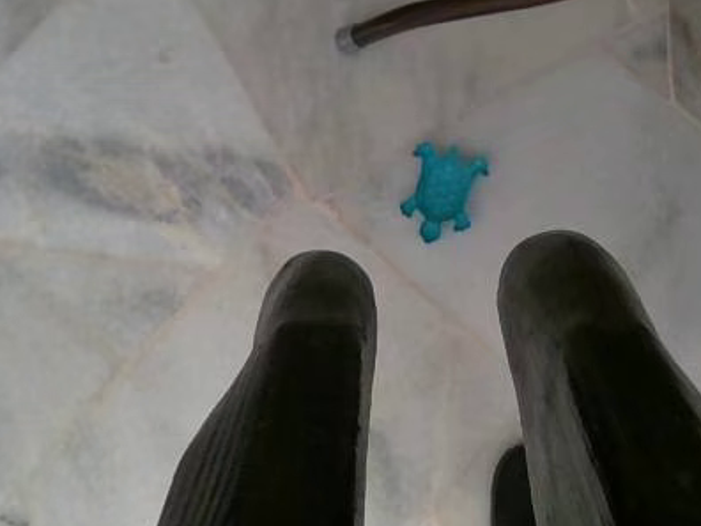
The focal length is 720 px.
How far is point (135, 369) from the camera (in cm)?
64.6
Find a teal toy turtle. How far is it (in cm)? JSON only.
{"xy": [443, 188], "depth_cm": 63.3}
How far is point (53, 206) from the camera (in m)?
0.671
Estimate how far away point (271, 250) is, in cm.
64.5
